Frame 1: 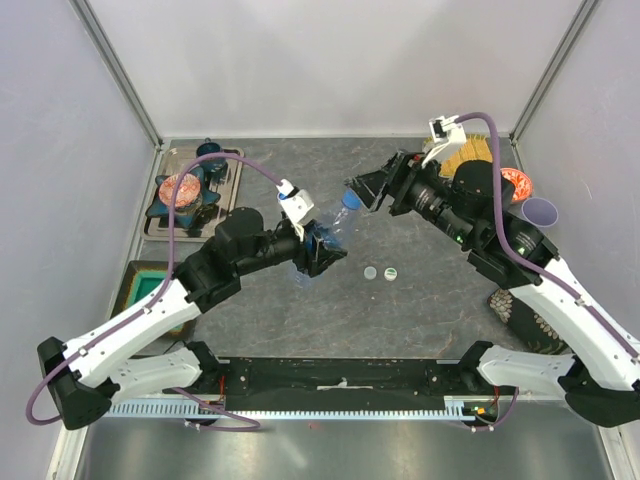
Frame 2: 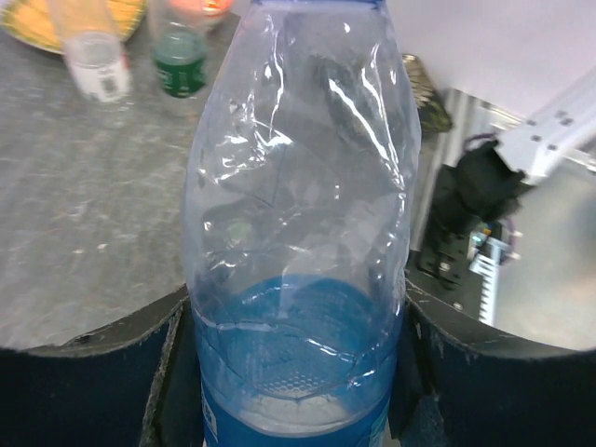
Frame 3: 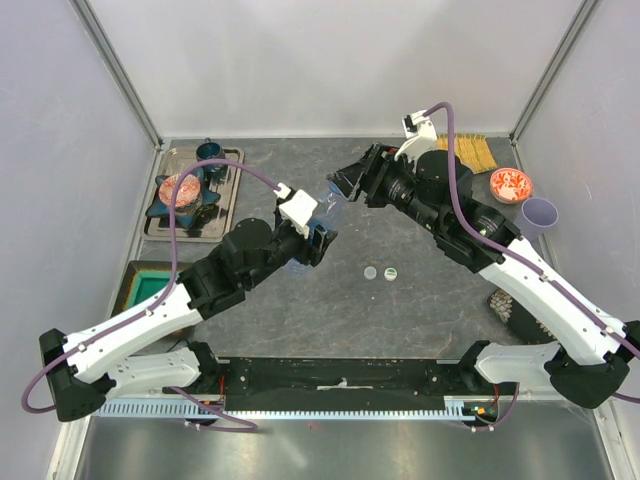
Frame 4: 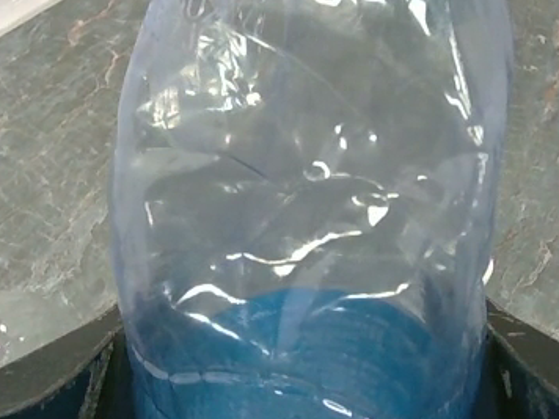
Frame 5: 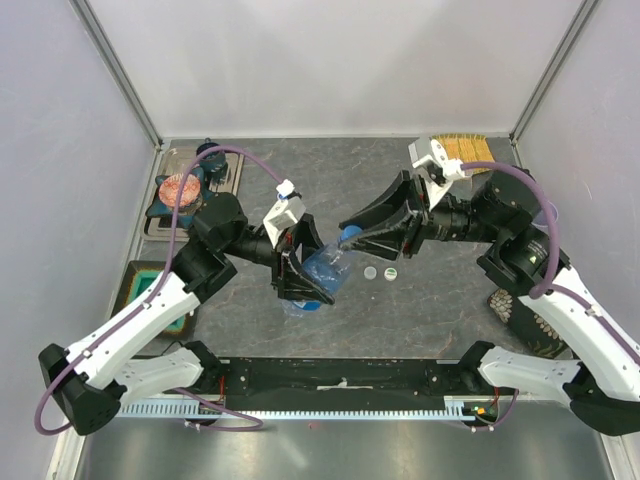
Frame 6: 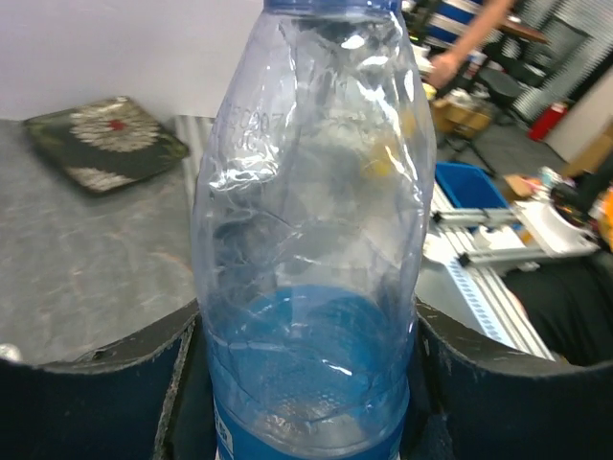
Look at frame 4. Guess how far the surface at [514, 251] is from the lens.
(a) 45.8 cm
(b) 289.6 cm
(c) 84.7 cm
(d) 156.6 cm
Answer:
a
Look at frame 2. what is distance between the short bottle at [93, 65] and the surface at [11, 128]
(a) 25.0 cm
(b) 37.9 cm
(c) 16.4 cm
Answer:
c
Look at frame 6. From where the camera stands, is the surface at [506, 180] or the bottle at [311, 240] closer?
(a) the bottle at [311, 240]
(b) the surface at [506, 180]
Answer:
a
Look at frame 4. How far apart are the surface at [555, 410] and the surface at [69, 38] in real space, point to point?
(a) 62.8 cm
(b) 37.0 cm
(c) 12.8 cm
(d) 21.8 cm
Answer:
a
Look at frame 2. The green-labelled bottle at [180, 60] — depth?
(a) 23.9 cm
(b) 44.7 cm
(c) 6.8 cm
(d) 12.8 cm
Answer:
b
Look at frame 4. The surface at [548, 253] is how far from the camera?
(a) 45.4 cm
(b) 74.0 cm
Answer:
a
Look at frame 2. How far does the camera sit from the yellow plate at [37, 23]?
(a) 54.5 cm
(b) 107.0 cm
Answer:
a
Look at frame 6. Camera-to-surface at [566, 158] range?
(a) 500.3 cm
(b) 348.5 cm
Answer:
b
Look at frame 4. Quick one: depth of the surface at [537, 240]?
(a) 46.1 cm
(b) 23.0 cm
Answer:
a
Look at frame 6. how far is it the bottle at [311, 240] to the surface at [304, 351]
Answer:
2.2 cm.
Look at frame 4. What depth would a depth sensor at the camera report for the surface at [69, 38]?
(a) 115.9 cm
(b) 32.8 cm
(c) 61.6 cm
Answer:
c
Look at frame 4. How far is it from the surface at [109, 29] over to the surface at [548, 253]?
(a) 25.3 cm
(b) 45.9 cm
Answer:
b
